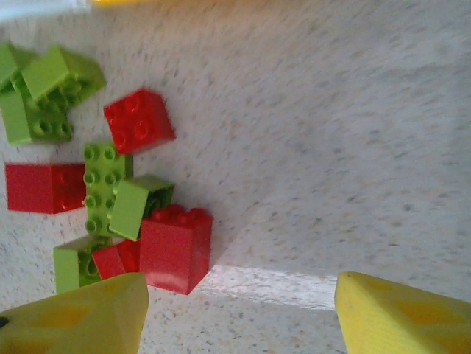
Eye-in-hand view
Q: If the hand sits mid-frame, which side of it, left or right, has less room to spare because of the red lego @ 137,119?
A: Left
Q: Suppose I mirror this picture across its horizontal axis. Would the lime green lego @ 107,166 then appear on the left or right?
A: Left
